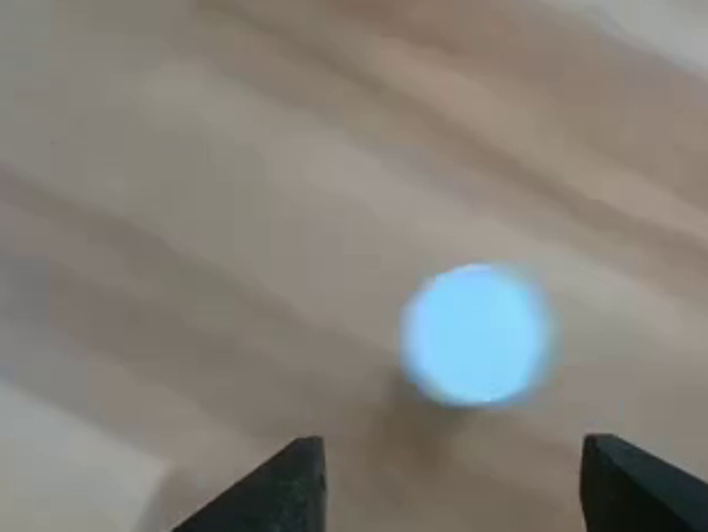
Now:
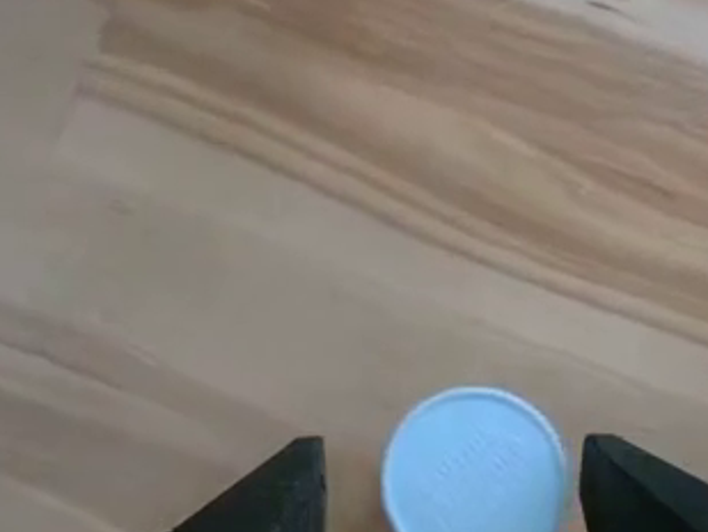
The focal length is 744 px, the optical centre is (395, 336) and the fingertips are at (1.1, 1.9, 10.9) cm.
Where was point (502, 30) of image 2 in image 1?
[521, 22]
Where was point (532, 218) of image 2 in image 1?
[536, 175]
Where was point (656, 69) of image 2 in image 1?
[642, 64]
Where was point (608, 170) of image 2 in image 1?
[600, 144]
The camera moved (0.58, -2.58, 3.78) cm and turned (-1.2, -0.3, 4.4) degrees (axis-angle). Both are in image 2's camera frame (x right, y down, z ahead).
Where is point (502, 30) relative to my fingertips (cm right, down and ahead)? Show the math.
In image 1: (521, 22)
Lens distortion: small
Corrected for the turn = (521, 22) rotated by (1.2, 0.3, -4.4) degrees = (501, -6)
Disparity in y = -6 - 30 = -36 px
Pixels from centre = -6 - 336 = -342 px
Depth = (focal length * move down - pixels from centre * move ahead) / disparity = (744 * (-2.58) - (-342) * 3.78) / (-36) = (-1919.52 - (-1292.76)) / (-36) = -626.76 / (-36) = 17.4 cm
Right of the camera = (x - centre x) * depth / focal length = (502 - 395) * 17.4 / 744 = 2.5 cm
Down from the camera = (y - centre y) * depth / focal length = (30 - 336) * 17.4 / 744 = -7.2 cm
Offset = (right, down, depth) - fingertips = (2.5, -7.2, 17.4) - (1.1, 1.9, 10.9) = (1.4, -9.1, 6.5) cm
Would closing now pinch that exact spot? no
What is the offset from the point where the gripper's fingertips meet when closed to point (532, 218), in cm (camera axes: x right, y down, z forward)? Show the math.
In image 1: (536, 175)
Lens distortion: small
Corrected for the turn = (536, 175) rotated by (1.2, 0.3, -4.4) degrees = (527, 148)
Disparity in y = 148 - 218 = -70 px
Pixels from centre = 148 - 336 = -188 px
Depth = (focal length * move down - pixels from centre * move ahead) / disparity = (744 * (-2.58) - (-188) * 3.78) / (-70) = (-1919.52 - (-710.64)) / (-70) = -1208.88 / (-70) = 17.3 cm
Right of the camera = (x - centre x) * depth / focal length = (532 - 395) * 17.3 / 744 = 3.2 cm
Down from the camera = (y - centre y) * depth / focal length = (218 - 336) * 17.3 / 744 = -2.7 cm
Offset = (right, down, depth) - fingertips = (3.2, -2.7, 17.3) - (1.1, 1.9, 10.9) = (2.1, -4.6, 6.4) cm
Would closing now pinch that exact spot? no
